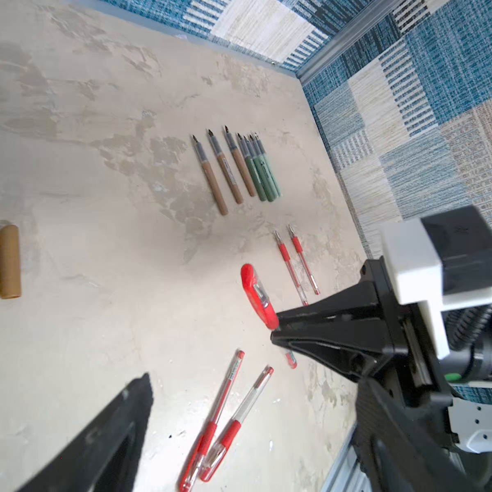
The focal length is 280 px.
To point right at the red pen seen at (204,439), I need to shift 0.051 metres to the left and 0.234 metres down.
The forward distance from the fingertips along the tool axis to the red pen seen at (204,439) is 0.117 metres.
